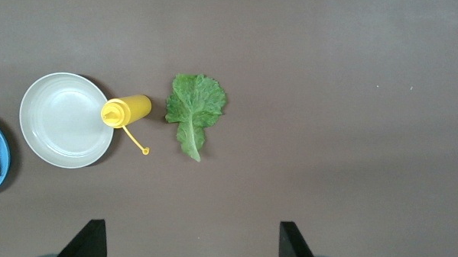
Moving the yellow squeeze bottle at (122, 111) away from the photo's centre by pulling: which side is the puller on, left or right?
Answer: left
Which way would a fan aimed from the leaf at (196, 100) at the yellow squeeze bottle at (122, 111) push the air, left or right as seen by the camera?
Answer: left
